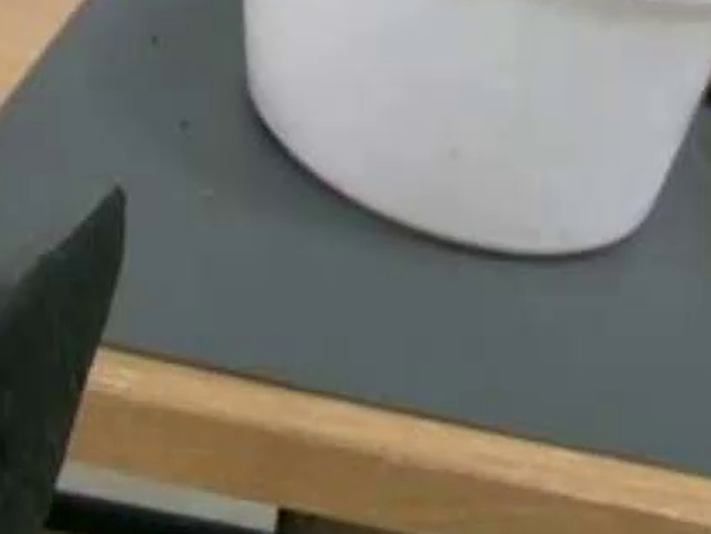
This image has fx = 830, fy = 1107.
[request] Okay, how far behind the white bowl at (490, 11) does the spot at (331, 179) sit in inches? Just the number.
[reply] 2.2
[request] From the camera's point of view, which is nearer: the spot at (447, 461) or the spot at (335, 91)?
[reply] spot at (447, 461)
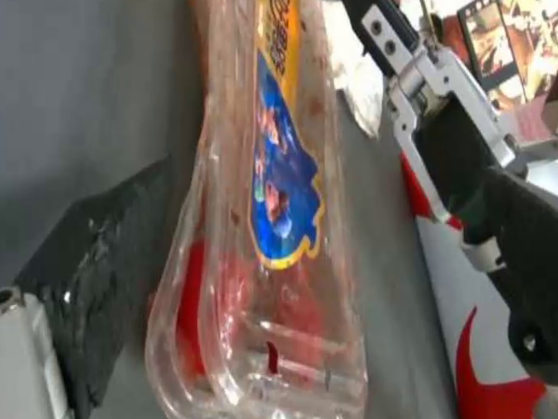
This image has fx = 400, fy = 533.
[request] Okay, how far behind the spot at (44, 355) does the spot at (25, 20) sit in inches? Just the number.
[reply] 2.2
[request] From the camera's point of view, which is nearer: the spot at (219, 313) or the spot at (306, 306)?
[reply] spot at (219, 313)
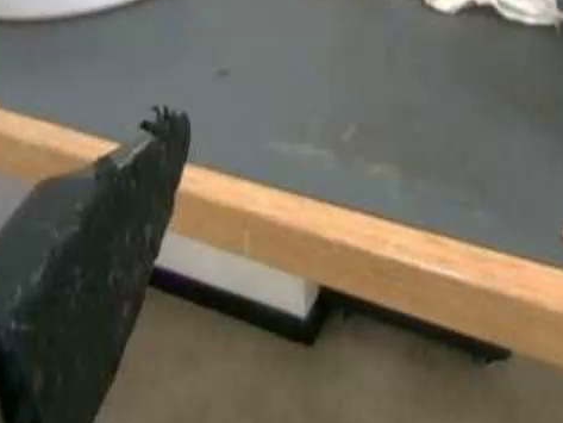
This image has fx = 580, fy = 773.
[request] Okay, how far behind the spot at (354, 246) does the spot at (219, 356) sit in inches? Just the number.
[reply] 39.7
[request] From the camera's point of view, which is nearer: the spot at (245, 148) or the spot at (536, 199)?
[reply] spot at (536, 199)
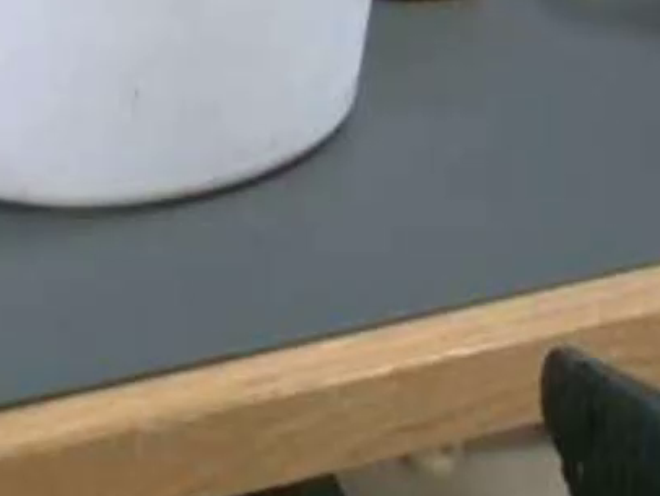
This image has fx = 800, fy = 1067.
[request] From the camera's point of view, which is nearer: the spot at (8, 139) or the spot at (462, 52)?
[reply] spot at (8, 139)
